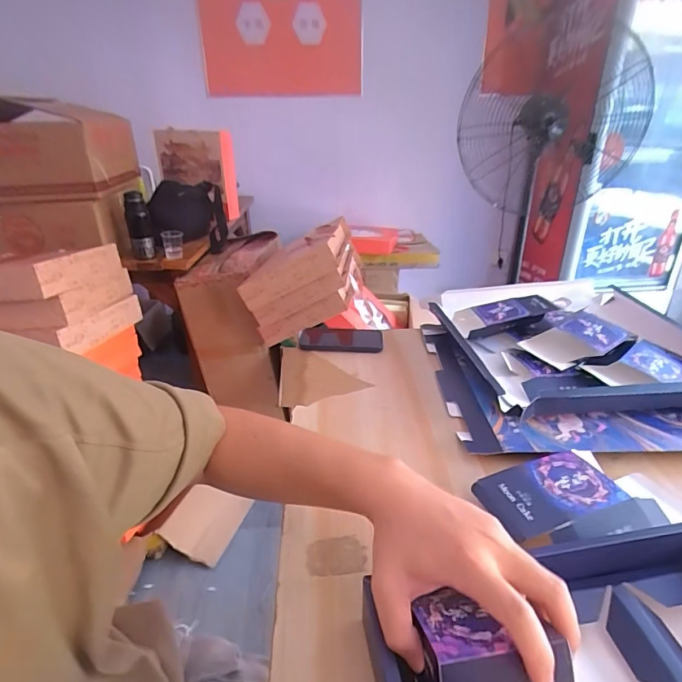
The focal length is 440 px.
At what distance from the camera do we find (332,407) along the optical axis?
0.691 metres

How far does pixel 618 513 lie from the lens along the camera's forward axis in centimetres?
45.7

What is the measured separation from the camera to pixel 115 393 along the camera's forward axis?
347 mm

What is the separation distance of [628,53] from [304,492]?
5.171ft

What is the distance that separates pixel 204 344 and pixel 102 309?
0.419m

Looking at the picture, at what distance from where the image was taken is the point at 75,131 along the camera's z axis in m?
1.175

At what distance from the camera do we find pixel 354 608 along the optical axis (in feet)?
1.308

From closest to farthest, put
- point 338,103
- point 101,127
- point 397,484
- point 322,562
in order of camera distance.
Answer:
1. point 397,484
2. point 322,562
3. point 101,127
4. point 338,103

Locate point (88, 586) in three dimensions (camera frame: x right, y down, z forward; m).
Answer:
(-0.184, 0.179, 0.322)

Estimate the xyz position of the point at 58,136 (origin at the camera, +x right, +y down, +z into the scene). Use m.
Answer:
(-0.747, -0.540, 1.170)

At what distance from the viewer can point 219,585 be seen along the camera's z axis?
3.971 ft

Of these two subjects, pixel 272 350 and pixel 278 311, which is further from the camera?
pixel 272 350

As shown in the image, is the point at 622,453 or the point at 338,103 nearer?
the point at 622,453

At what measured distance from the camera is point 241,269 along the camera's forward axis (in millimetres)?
1449

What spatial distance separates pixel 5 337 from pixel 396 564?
31.4 centimetres

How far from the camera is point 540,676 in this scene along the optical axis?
264 mm

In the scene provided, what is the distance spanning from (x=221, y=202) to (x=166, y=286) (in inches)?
19.54

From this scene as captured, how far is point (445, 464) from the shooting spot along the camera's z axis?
0.572m

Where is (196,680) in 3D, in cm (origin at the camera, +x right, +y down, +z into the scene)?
(-15.2, 35.7, 46.6)

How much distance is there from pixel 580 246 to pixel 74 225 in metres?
1.951

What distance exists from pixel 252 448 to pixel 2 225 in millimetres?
1286

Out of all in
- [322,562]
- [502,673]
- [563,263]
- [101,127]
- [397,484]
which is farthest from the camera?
[563,263]
